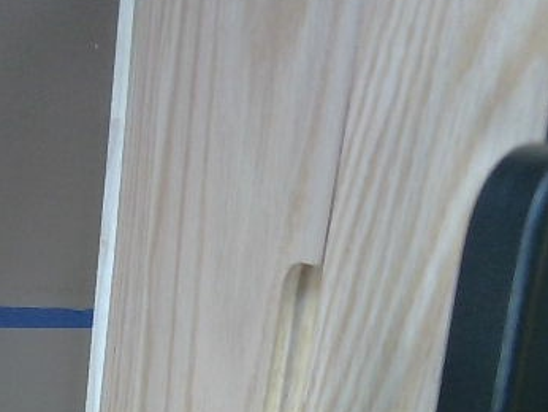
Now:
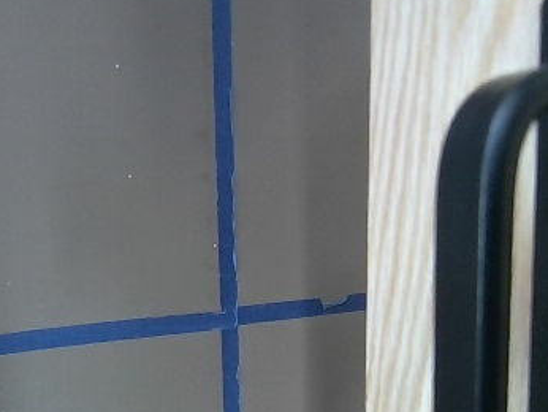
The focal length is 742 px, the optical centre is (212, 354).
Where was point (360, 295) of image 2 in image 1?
out of view
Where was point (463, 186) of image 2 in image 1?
moved
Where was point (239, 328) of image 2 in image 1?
out of view
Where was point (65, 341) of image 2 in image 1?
out of view
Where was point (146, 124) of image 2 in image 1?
out of view
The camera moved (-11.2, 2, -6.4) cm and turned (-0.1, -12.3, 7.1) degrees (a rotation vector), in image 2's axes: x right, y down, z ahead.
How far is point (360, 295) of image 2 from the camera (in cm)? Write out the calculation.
In image 1: out of view, so can't triangulate
Depth ~ 40.5 cm
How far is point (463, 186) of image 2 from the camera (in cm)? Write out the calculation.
In image 1: it moved, so can't triangulate
Depth ~ 12.8 cm
